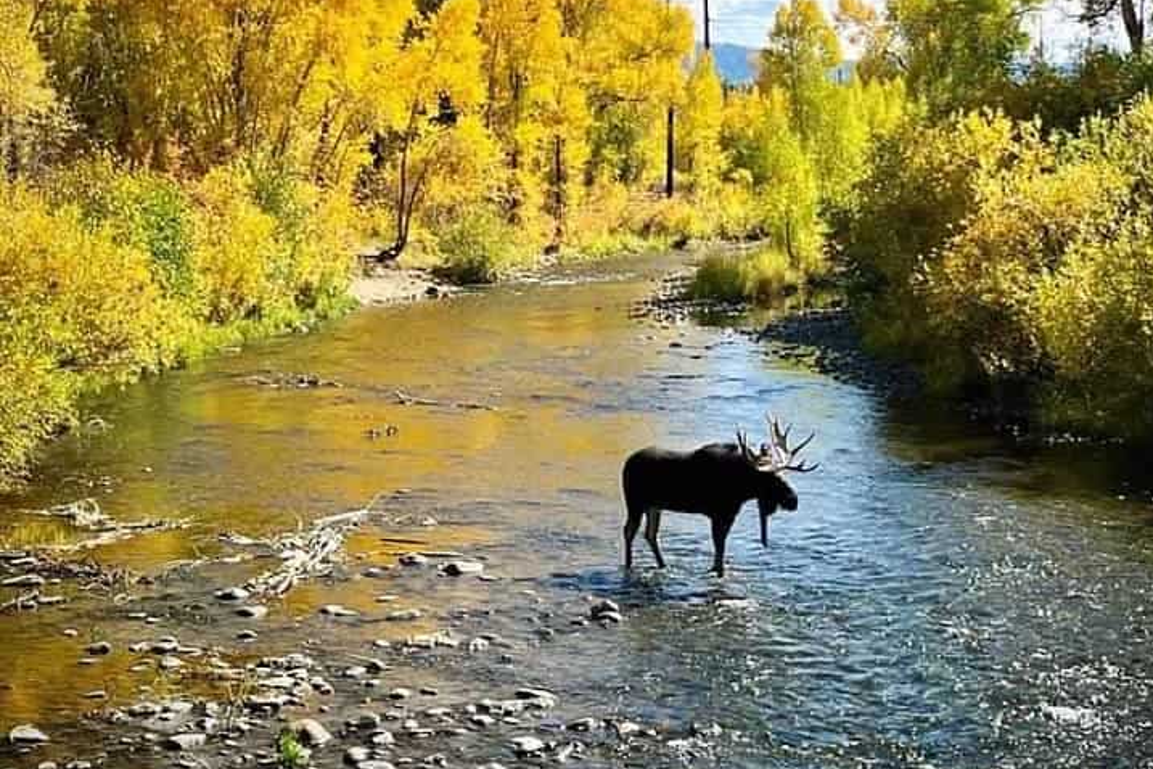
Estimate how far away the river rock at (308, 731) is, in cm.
926.6
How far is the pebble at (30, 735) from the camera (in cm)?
916.4
